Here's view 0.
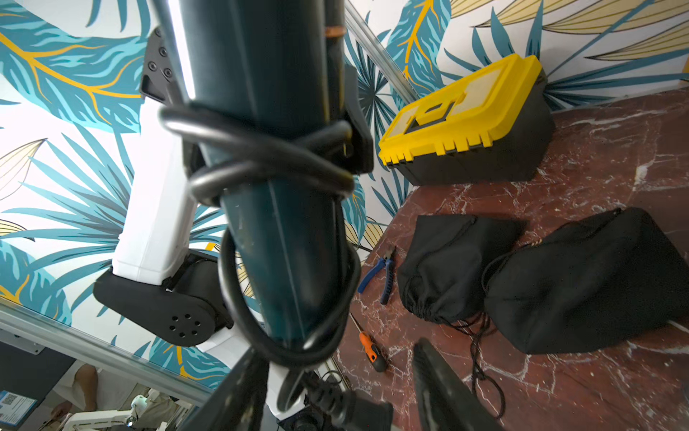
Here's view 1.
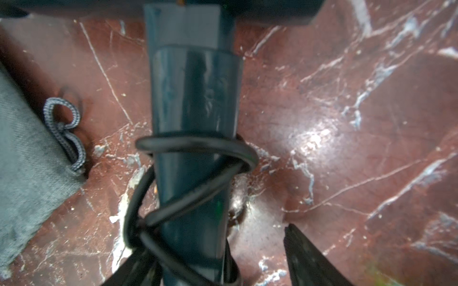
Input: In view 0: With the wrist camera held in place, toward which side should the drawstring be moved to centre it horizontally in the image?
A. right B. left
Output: B
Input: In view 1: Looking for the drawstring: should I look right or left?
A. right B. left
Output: B
